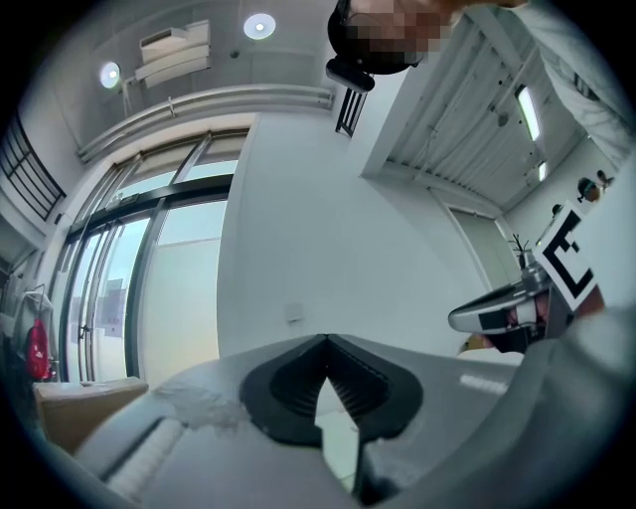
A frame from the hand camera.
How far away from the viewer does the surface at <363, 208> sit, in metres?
1.12 m

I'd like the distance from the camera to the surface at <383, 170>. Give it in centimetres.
135 cm

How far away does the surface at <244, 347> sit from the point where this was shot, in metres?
0.56 m

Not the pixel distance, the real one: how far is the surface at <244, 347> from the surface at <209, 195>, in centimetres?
149 cm

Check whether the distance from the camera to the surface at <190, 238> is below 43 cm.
No

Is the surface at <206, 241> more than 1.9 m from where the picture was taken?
No

